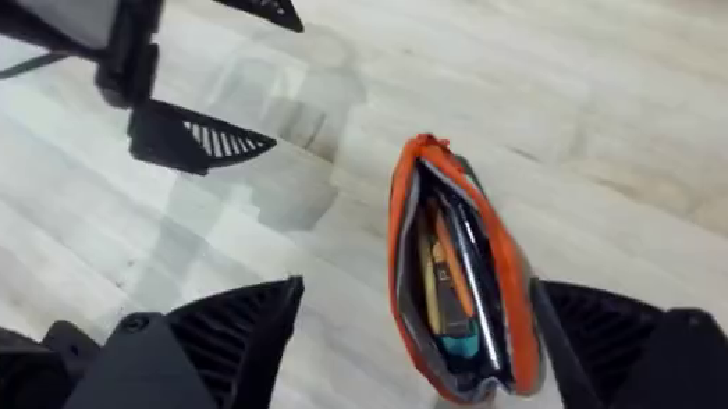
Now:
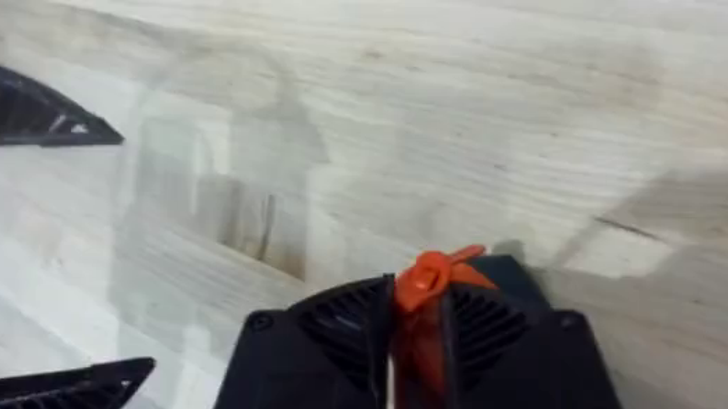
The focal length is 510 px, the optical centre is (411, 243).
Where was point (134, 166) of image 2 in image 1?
[223, 82]
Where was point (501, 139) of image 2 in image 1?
[470, 105]
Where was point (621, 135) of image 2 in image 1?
[529, 113]
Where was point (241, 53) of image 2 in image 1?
[324, 34]
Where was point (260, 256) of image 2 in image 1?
[306, 147]
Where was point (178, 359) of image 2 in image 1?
[221, 203]
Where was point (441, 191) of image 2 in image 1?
[432, 125]
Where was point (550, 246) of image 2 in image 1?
[487, 160]
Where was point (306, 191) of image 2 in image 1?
[348, 115]
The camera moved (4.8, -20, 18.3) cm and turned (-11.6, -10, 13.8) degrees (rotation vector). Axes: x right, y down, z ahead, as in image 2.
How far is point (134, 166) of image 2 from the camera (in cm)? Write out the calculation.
Match in image 1: (223, 82)
Lens distortion: small
Corrected for the turn = (223, 82) rotated by (11.6, 10, -13.8) degrees = (262, 15)
Parallax in y = 15 − 166 = -151 px
Pixels from centre = 15 − 243 = -228 px
Depth = (focal length × move down − pixels from centre × move ahead) / parallax = (510 × (-20) − (-228) × 18.3) / (-151) = (-10200 − (-4172.4)) / (-151) = -6027.6 / (-151) = 39.9 cm
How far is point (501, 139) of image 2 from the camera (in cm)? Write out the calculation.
Match in image 1: (470, 105)
Lens distortion: small
Corrected for the turn = (470, 105) rotated by (11.6, 10, -13.8) degrees = (519, -43)
Parallax in y = -43 − 139 = -182 px
Pixels from centre = -43 − 243 = -286 px
Depth = (focal length × move down − pixels from centre × move ahead) / parallax = (510 × (-20) − (-286) × 18.3) / (-182) = (-10200 − (-5233.8)) / (-182) = -4966.2 / (-182) = 27.3 cm
